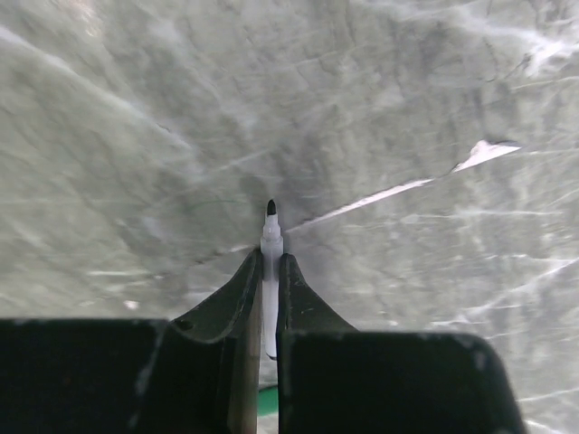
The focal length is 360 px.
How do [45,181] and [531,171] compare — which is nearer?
[45,181]

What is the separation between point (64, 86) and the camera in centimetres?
10.8

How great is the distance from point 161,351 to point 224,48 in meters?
0.099

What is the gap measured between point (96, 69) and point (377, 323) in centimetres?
16.5

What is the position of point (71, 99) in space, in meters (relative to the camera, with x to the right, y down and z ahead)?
(-0.069, -0.038, 0.111)

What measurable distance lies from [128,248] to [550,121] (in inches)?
6.84

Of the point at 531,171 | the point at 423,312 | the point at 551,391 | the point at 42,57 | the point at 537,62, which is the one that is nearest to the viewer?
the point at 42,57

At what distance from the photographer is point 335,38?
0.112 metres

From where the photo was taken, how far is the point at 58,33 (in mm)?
101

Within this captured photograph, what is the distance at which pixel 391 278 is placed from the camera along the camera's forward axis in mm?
169

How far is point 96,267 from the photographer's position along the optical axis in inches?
5.67

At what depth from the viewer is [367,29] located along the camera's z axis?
0.111 meters

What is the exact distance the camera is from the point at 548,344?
21.7 centimetres

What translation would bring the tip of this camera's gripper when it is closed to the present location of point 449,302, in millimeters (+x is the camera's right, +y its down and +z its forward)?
(90, 26, 35)

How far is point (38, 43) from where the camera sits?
102mm

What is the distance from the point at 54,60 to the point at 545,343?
282 millimetres

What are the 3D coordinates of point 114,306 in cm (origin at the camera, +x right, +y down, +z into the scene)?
(-7.7, 3.9, 15.6)

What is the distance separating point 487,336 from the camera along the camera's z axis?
204 mm

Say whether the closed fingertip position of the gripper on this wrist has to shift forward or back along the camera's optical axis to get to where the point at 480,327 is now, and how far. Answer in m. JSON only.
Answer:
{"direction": "forward", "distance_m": 0.050}

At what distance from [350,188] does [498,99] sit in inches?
2.48

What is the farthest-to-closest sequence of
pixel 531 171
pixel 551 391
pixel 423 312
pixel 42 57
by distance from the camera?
pixel 551 391 → pixel 423 312 → pixel 531 171 → pixel 42 57

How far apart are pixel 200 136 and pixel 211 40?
0.101 feet

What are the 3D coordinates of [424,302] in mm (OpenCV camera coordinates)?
(70, 43, 181)

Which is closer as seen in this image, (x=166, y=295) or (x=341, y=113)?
(x=341, y=113)

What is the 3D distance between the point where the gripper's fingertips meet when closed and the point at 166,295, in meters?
0.051

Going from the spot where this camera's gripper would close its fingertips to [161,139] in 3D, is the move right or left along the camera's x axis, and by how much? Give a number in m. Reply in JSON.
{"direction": "left", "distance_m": 0.038}

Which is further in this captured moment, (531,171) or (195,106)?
(531,171)
